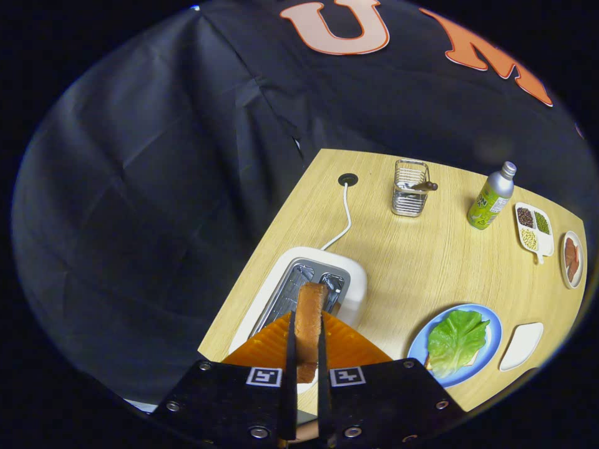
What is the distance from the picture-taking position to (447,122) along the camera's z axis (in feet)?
1.364

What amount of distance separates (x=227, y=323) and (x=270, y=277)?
26.6cm

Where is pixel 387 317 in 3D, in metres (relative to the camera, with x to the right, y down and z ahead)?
(0.160, 0.194, 0.315)

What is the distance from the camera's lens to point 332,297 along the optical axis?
21.0 centimetres

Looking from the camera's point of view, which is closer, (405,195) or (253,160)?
(405,195)

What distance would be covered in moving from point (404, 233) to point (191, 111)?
0.800 metres

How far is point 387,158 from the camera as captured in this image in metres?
0.561

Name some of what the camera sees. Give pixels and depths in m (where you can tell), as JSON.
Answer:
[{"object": "wooden table", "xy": [433, 262], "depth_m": 0.345}, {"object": "wire holder", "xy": [409, 188]}, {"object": "toaster", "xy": [353, 285], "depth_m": 0.212}, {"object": "small white tray", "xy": [521, 347]}, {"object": "leafy greens", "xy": [454, 340], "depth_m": 0.219}, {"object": "white cord", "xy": [345, 203]}]

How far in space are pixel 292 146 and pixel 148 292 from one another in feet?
3.044

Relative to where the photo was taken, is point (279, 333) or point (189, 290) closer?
point (279, 333)

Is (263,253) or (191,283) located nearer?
(263,253)

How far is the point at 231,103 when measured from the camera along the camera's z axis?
2.034ft

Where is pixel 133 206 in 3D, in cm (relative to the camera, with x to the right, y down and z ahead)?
(-54.4, -7.4, 50.3)

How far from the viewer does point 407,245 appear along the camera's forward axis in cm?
38.8

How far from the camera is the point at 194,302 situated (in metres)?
0.739

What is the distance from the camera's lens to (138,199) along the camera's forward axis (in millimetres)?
515

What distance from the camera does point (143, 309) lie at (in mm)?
534

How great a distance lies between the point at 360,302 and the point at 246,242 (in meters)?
0.811
